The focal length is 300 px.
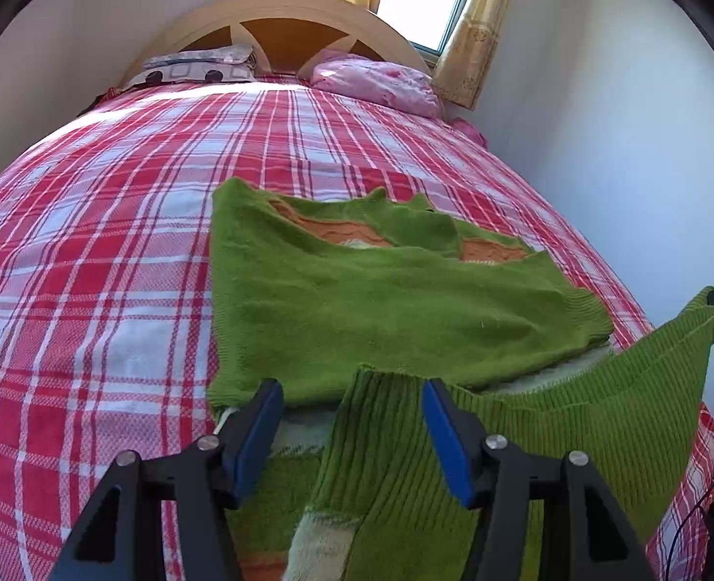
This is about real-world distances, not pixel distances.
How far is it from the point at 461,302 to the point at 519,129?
7.337 ft

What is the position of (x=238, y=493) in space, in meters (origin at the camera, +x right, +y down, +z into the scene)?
(-0.030, 0.051, 0.057)

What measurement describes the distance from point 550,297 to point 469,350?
0.137 metres

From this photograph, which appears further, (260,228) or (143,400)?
(260,228)

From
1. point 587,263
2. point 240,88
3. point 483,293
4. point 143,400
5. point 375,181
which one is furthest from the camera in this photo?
point 240,88

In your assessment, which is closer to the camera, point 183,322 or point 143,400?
point 143,400

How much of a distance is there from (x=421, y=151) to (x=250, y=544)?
68.0 centimetres

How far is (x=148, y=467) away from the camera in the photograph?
5.8 cm

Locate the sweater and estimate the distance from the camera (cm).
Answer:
(383, 296), 19.8 cm

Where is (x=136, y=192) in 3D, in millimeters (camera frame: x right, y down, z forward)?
(-238, -111, 245)

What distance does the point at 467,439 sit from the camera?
7.4 cm

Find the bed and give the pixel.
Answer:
[93, 267]

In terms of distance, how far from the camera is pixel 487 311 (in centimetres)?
21.2

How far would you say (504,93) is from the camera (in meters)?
1.537

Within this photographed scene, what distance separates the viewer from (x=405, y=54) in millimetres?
1232

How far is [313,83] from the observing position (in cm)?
106.7

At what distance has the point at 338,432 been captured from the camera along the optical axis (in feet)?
0.406

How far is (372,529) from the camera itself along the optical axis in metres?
0.096

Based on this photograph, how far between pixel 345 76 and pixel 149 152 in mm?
1027
